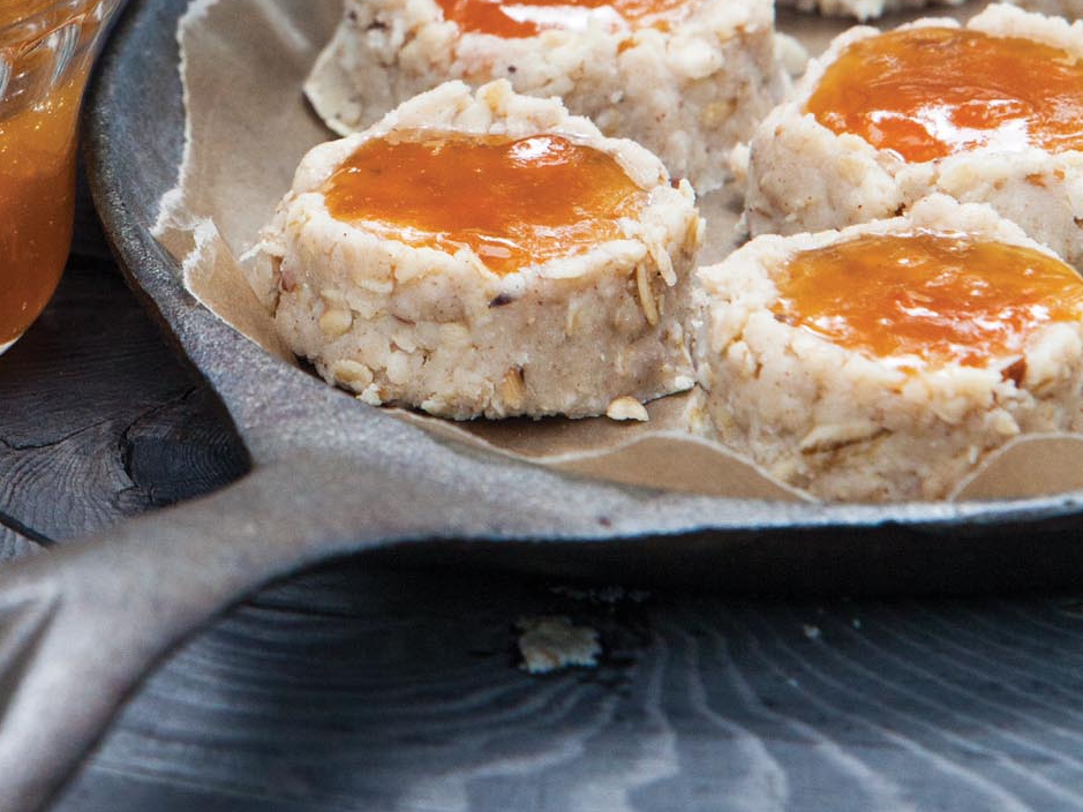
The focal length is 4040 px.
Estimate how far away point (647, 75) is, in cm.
51.8
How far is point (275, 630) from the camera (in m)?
0.455
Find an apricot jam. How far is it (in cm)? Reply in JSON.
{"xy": [486, 194], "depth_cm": 48.2}
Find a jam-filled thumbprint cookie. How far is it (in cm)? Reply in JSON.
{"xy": [486, 263], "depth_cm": 46.9}
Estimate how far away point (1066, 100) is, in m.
0.505
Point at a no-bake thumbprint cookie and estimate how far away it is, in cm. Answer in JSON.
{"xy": [566, 16], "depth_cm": 52.5}
